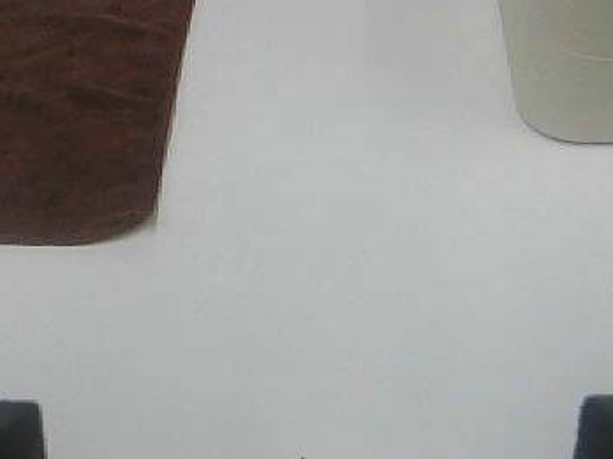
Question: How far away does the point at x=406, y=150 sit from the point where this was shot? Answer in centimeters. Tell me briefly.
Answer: It's roughly 47.6 centimetres from the lens.

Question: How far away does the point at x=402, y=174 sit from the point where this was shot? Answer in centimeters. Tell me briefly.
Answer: It's roughly 46.6 centimetres from the lens.

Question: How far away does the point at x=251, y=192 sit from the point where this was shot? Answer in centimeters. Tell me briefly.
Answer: It's roughly 46.0 centimetres from the lens.

